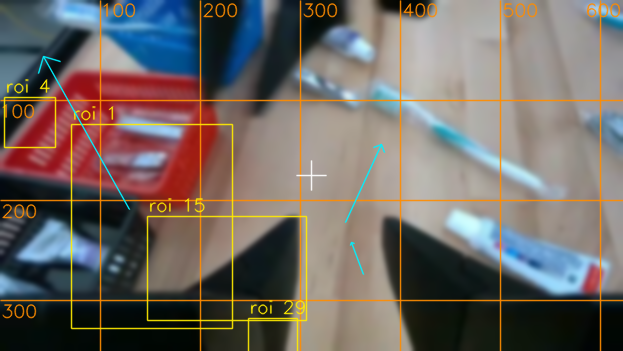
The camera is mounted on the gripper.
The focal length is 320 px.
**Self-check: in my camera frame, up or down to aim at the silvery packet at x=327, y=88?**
Up.

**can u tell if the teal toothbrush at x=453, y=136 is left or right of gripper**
Right.

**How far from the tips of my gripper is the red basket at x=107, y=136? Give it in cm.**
31.6 centimetres.

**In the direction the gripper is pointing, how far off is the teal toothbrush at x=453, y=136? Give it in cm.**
16.9 centimetres.

